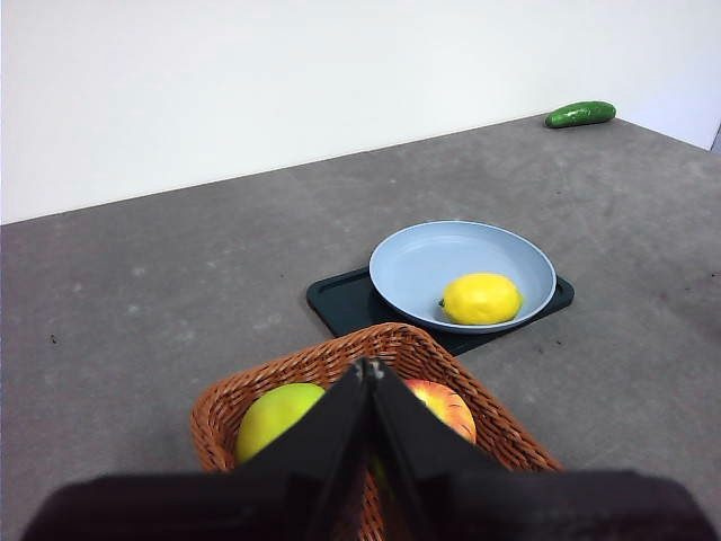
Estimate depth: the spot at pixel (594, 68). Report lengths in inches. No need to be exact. Roughly 43 in.
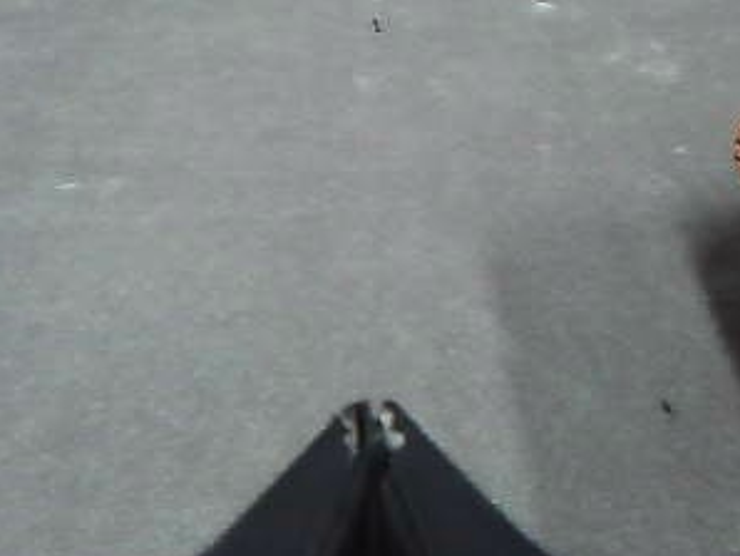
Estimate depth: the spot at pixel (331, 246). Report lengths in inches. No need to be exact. Roughly 14 in.
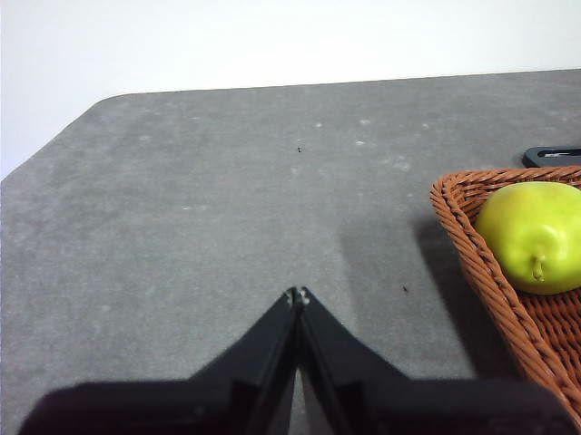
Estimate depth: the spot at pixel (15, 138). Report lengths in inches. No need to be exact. Roughly 30 in.
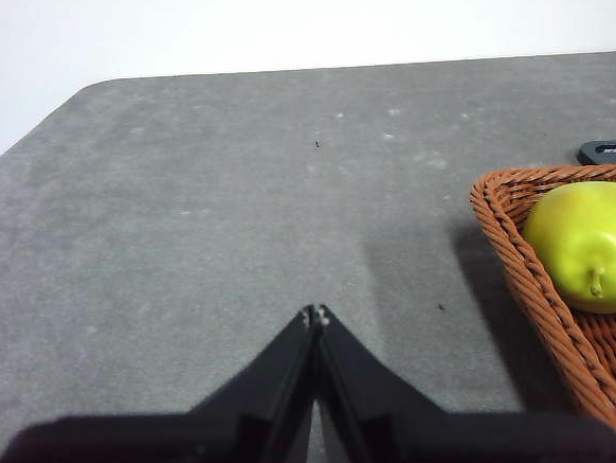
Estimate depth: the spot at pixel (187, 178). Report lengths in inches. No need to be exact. Roughly 18 in.
